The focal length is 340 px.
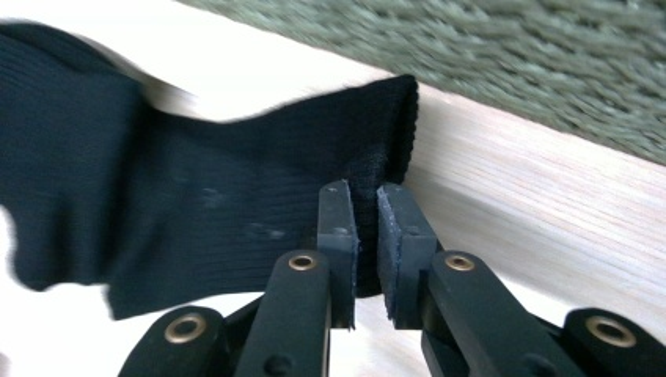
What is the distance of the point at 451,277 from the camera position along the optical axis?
6.4 centimetres

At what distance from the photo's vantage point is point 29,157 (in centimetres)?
15.1

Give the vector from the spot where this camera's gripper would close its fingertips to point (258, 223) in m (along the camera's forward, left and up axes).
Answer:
(0.013, 0.036, -0.007)

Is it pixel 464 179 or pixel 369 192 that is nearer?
pixel 369 192

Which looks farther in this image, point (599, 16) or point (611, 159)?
point (611, 159)

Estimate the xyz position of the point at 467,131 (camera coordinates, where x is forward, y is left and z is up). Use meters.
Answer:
(0.136, -0.054, 0.023)

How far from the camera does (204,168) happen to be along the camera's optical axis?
0.14m

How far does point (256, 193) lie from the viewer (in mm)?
129

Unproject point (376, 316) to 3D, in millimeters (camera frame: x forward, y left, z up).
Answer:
(132, -17, -50)

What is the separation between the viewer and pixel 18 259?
5.62 inches

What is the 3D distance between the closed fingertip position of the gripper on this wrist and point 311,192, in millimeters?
18

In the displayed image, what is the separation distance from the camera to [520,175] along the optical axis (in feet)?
0.43

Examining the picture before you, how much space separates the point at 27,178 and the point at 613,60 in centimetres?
21.7

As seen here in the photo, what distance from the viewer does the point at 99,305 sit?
14.8 centimetres

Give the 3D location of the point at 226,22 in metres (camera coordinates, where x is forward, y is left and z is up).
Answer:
(0.160, 0.050, 0.078)

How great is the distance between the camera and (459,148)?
0.14 metres

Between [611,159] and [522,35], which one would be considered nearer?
[522,35]

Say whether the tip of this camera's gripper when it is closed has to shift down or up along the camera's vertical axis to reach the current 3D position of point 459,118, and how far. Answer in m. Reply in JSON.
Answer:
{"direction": "up", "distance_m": 0.035}

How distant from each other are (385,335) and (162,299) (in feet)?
0.28

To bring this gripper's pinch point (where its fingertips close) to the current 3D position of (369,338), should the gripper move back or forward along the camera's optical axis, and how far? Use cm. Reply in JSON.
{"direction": "forward", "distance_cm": 1.8}

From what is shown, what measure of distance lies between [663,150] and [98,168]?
20.5 cm

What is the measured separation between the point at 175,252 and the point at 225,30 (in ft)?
0.34

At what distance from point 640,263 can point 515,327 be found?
0.350ft

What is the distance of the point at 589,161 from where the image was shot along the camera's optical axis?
0.13 m

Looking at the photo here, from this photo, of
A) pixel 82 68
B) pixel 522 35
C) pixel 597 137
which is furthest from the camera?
pixel 82 68

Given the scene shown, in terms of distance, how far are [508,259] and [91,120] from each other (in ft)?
0.57

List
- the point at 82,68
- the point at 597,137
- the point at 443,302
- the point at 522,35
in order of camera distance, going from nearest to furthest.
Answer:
the point at 443,302 → the point at 522,35 → the point at 597,137 → the point at 82,68
